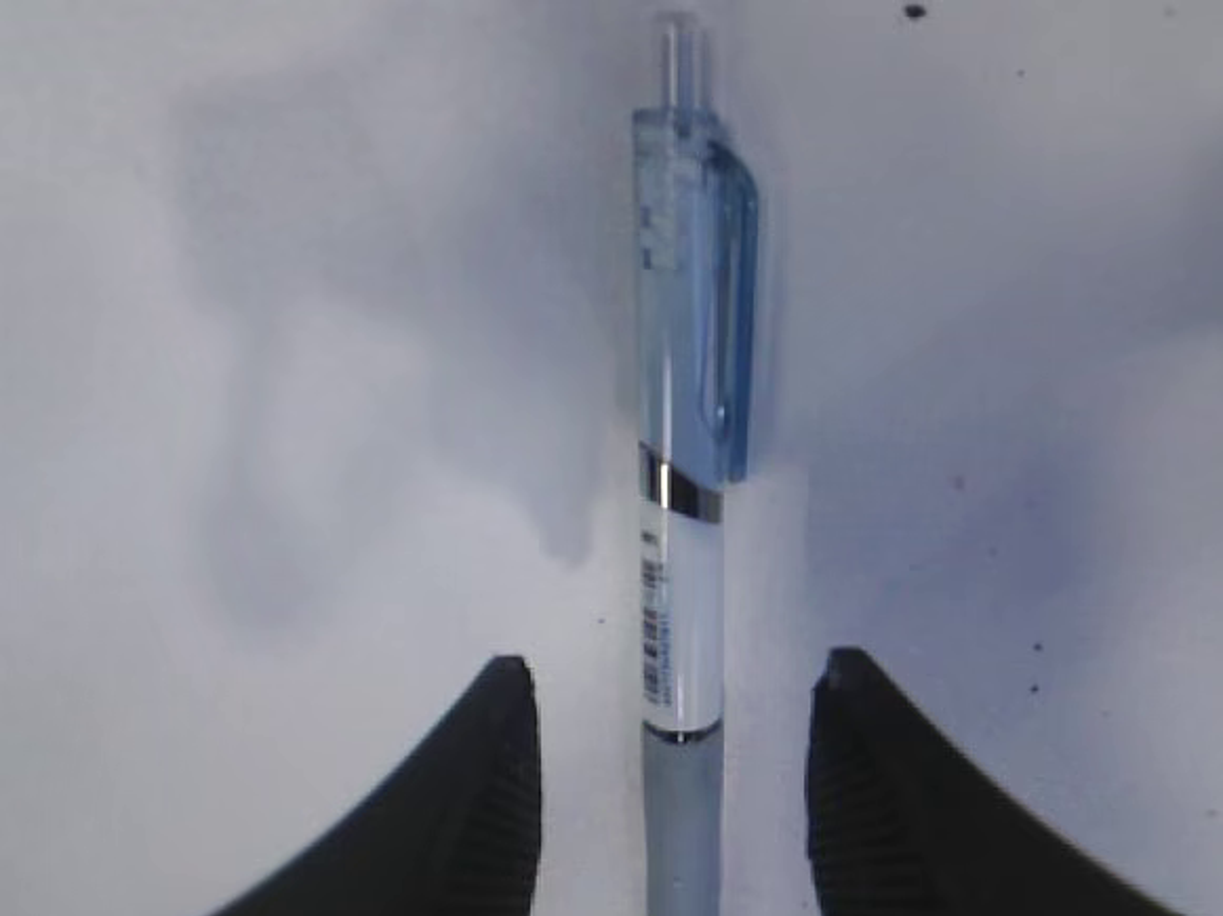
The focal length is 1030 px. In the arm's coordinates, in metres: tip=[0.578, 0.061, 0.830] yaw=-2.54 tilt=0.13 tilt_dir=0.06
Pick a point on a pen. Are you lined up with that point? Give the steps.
Pen: at (695, 190)
Going straight down, the gripper lands at: (682, 599)
Offset right in the picture: about 0.001 m
Offset up in the picture: about 0.053 m
Picture right, in the arm's axes = (cos(yaw), sin(yaw)) = (cos(-2.54), sin(-2.54)) = (-0.824, -0.566)
Picture up, in the arm's axes = (-sin(yaw), cos(yaw)) = (0.566, -0.824)
Move = offset right * picture right + offset up * picture up = 0.001 * (-0.824, -0.566) + 0.053 * (0.566, -0.824) = (0.029, -0.044) m
Target = tip + move = (0.578, 0.061) + (0.029, -0.044) = (0.607, 0.017) m
Length of the move = sqrt(0.029^2 + (-0.044)^2) = 0.053 m
Lined up (within 0.02 m)? 0.053 >= 0.02, so no
